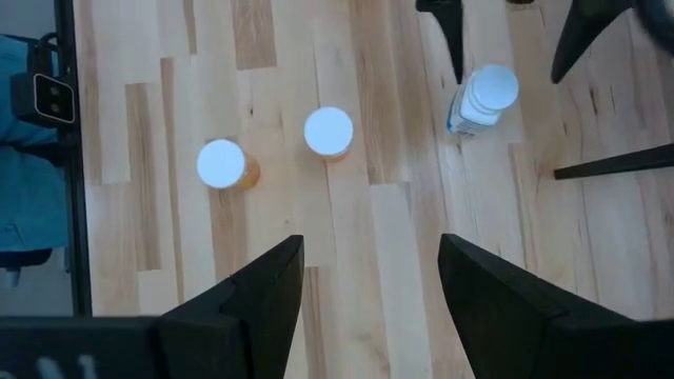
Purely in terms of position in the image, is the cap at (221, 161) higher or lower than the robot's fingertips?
higher
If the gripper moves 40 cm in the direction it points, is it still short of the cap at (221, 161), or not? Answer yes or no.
no
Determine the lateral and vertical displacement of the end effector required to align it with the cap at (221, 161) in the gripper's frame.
left by 4.7 in / down by 1.1 in
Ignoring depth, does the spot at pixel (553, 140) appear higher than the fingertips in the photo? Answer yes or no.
yes
